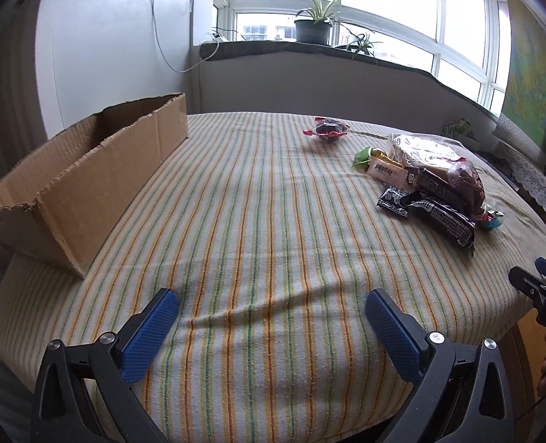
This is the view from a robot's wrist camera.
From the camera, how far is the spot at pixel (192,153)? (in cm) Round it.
23 centimetres

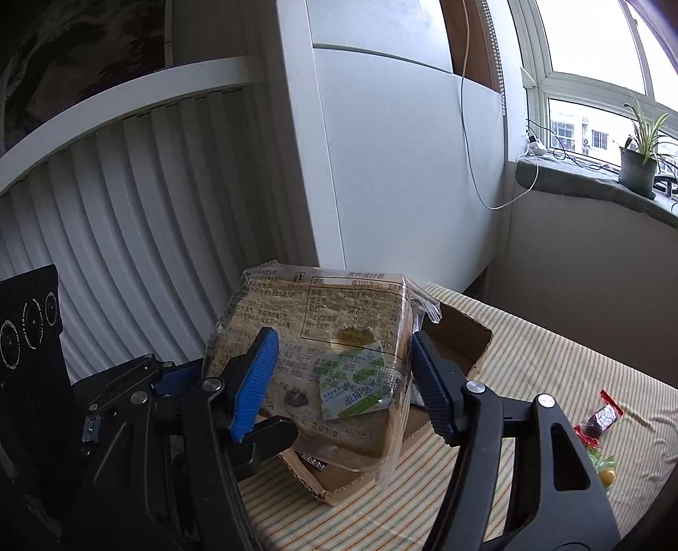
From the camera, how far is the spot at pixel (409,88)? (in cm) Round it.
29 centimetres

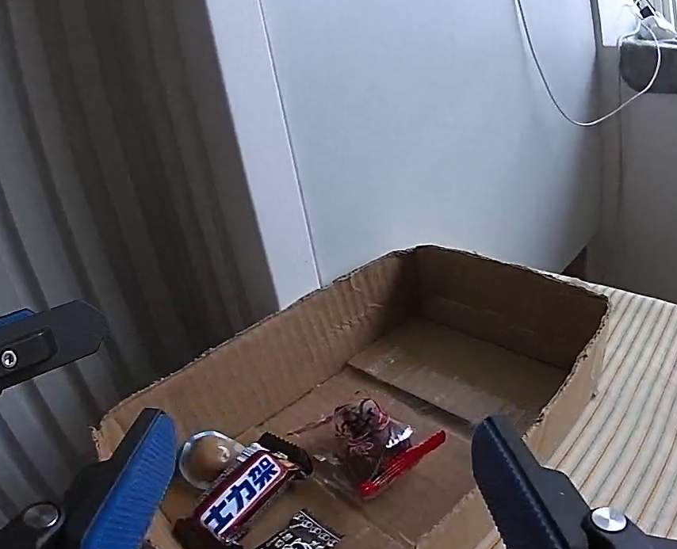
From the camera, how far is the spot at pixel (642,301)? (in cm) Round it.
33 centimetres

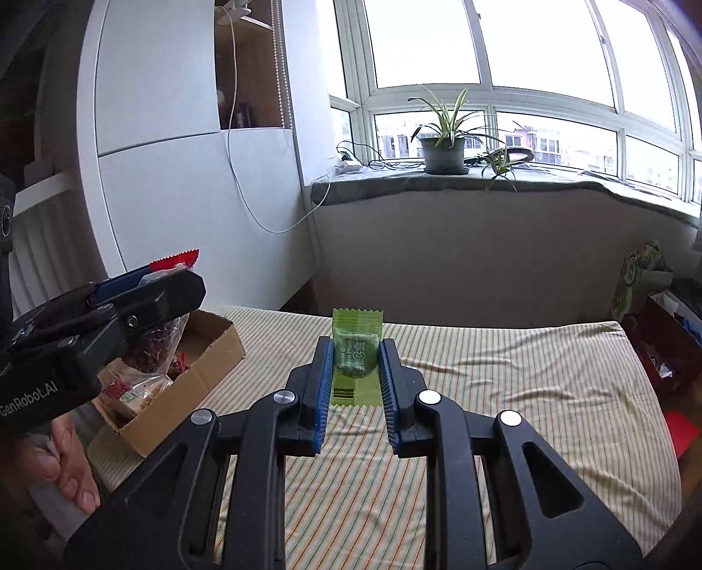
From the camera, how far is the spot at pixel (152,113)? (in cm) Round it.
32 centimetres

